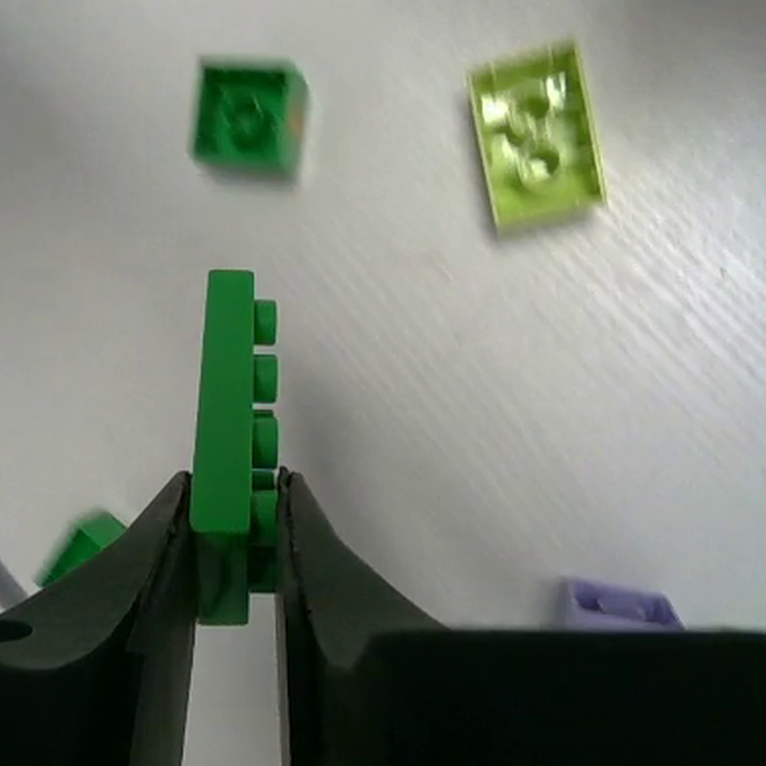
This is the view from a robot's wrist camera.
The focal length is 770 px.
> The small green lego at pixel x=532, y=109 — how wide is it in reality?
approximately 3.1 cm
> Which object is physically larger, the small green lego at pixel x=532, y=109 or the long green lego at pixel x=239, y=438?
the long green lego
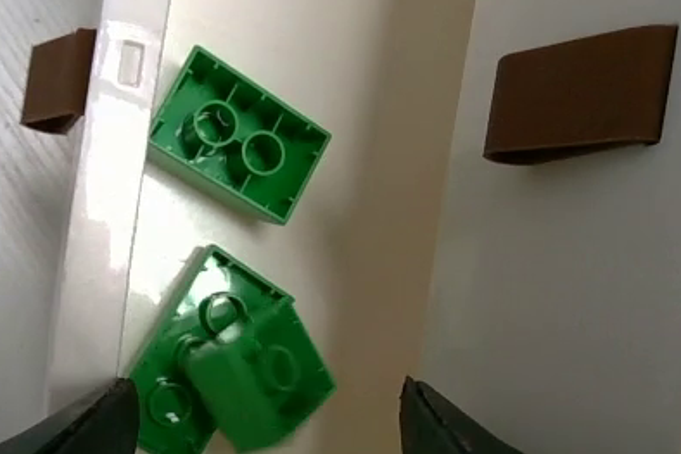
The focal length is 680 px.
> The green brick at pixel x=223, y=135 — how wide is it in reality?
approximately 4.8 cm
